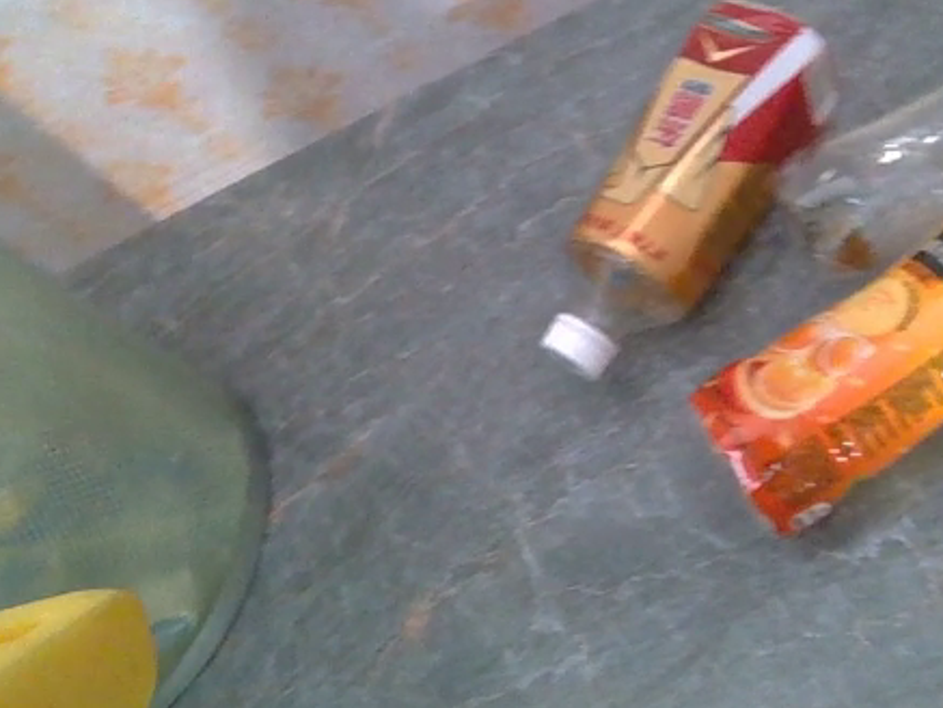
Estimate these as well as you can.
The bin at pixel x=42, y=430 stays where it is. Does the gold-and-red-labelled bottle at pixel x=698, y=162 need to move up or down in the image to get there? down
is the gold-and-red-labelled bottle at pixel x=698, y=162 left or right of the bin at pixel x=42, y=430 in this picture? right
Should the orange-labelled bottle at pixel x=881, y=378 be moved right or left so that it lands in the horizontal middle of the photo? left
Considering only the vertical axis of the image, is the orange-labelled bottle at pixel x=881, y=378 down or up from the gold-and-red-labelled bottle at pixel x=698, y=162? down
